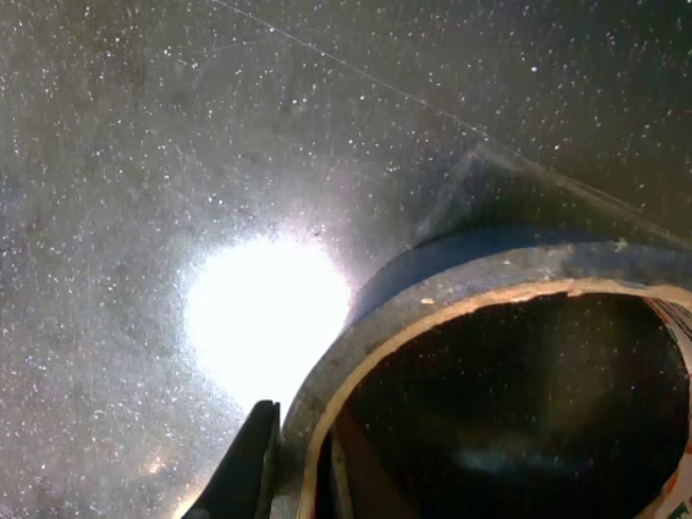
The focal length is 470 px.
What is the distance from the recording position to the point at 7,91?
13.8 cm

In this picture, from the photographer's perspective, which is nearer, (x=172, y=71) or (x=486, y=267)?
(x=486, y=267)

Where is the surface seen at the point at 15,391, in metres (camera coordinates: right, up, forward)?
(-0.113, -0.045, 0.150)

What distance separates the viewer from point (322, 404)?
0.08 m

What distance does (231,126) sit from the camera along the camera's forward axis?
4.93 inches

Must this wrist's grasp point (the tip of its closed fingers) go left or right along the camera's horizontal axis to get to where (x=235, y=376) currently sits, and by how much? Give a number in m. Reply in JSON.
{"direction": "left", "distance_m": 0.022}

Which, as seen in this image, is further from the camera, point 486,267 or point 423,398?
point 423,398

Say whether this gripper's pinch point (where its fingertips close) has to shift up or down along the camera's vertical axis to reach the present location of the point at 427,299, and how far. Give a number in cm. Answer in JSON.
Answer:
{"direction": "up", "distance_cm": 2.6}

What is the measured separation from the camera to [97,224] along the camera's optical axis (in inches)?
5.39

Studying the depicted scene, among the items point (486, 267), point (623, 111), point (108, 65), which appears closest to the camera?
point (486, 267)

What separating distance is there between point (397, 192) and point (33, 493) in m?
0.16

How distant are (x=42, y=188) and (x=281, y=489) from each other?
0.396 ft

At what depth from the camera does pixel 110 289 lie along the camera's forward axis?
13.8 cm

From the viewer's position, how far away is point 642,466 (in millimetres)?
115

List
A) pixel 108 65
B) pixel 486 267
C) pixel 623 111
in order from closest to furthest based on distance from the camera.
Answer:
1. pixel 486 267
2. pixel 623 111
3. pixel 108 65

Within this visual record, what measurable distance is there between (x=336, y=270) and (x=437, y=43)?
59 millimetres

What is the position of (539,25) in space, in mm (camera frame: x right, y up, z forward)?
(42, 52, 109)

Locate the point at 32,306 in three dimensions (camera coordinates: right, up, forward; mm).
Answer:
(-103, -15, 145)

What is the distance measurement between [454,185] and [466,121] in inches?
0.58

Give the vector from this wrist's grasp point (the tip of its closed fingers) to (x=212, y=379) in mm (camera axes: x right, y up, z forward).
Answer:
(-30, -4, 36)

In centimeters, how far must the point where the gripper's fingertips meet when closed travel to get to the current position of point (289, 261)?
4.2

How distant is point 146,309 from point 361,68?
0.09m

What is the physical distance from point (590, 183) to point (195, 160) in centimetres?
9.8

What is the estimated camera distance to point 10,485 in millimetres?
155

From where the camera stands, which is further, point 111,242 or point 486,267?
point 111,242

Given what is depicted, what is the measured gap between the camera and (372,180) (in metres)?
0.12

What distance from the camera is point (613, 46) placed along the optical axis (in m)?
0.11
